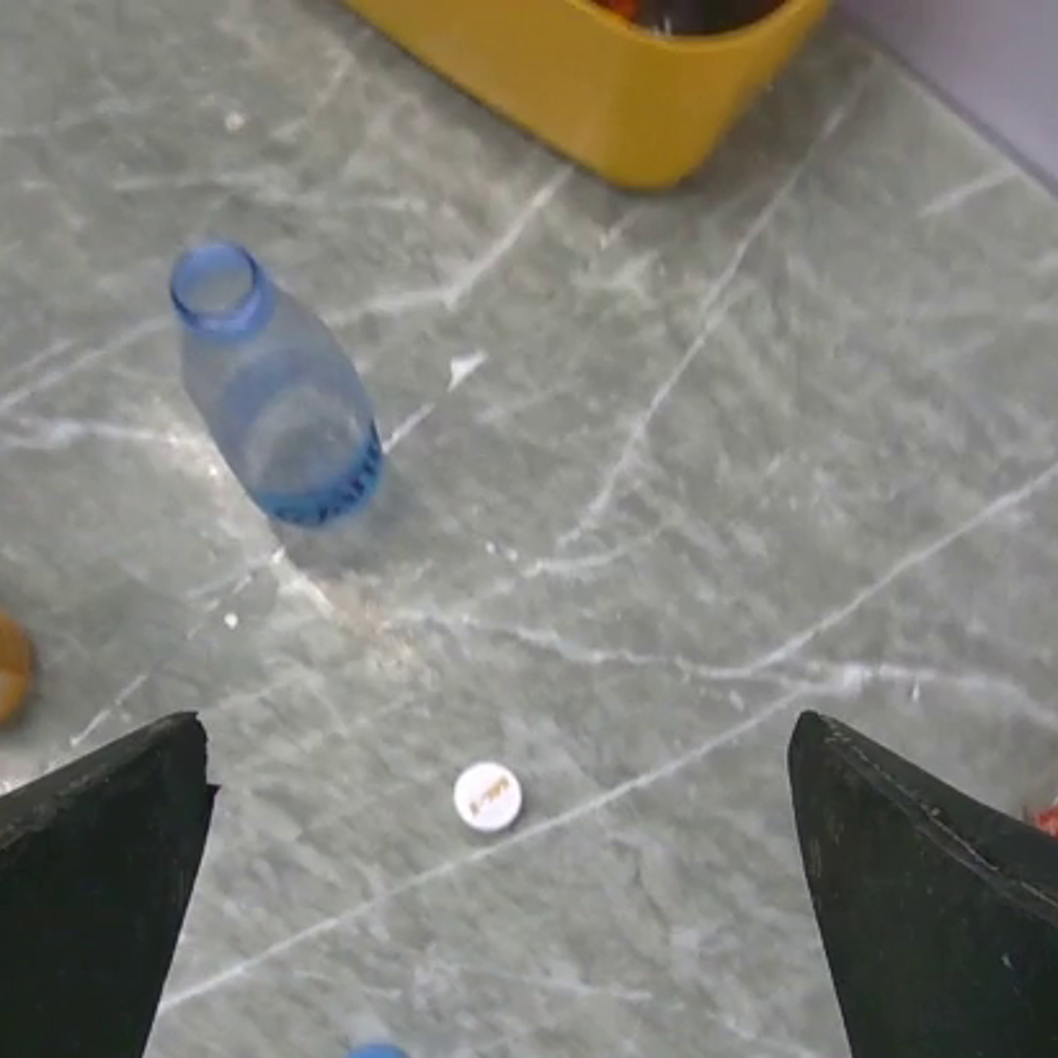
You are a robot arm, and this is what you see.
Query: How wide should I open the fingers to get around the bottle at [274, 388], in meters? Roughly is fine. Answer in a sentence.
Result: It measures about 0.05m.
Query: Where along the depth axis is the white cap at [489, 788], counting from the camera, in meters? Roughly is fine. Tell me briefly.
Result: Close to 0.44m.
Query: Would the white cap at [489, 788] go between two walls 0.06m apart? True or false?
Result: True.
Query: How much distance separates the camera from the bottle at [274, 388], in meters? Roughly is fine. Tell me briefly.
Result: Looks like 0.35m.
